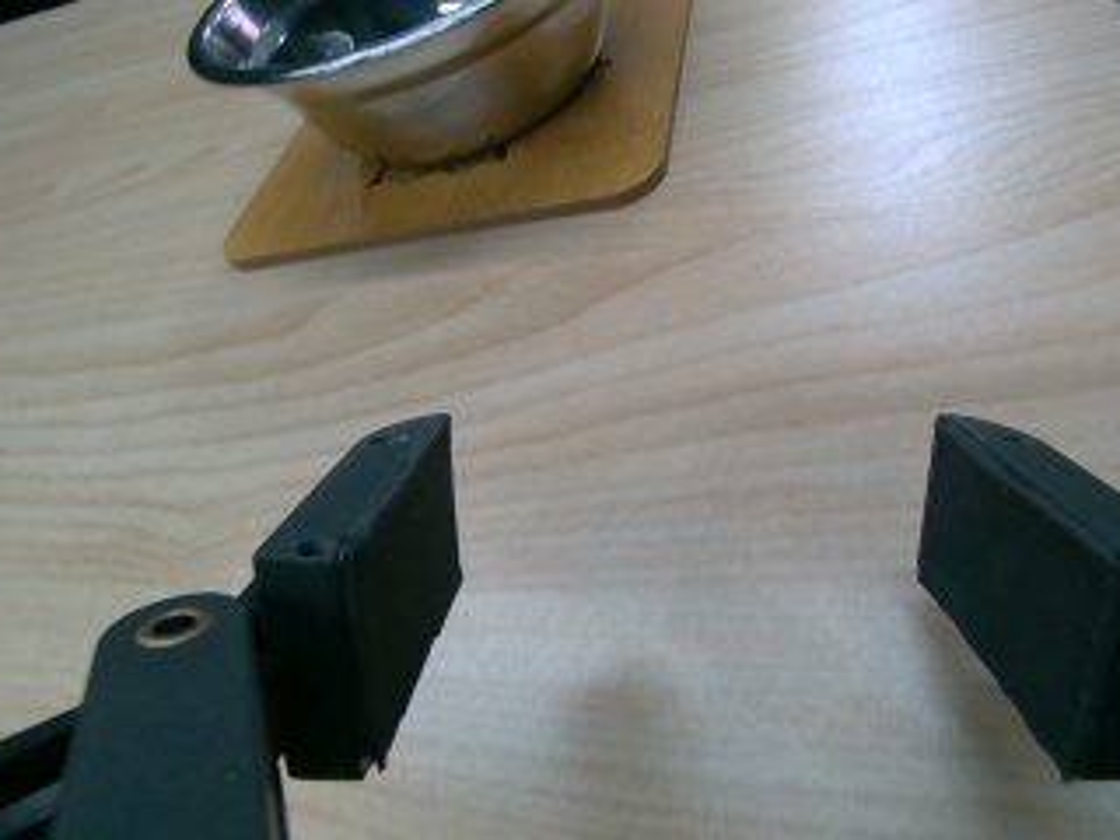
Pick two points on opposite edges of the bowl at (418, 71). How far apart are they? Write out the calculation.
Physical size ≈ 9.5 cm
Edges: (215, 82), (582, 82)
Apparent size = 582 − 215 = 367 px
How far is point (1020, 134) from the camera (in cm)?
16.6
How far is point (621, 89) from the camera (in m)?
0.220
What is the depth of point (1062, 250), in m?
0.143
